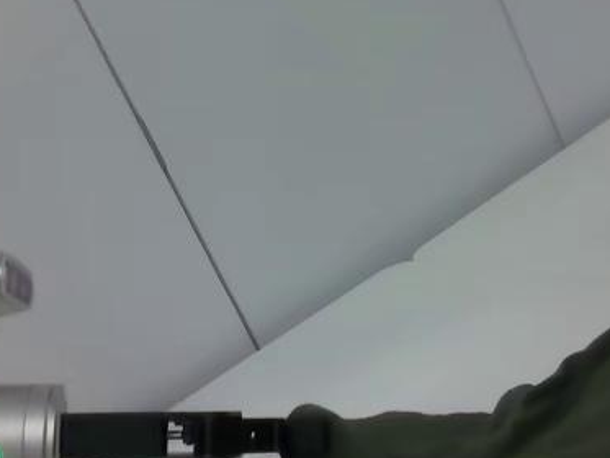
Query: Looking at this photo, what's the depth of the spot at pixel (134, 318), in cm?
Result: 85.7 centimeters
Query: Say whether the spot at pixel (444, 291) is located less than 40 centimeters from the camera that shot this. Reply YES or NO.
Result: NO
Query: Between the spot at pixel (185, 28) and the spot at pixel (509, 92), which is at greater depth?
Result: the spot at pixel (509, 92)
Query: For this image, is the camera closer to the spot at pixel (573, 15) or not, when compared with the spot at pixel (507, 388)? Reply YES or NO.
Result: NO
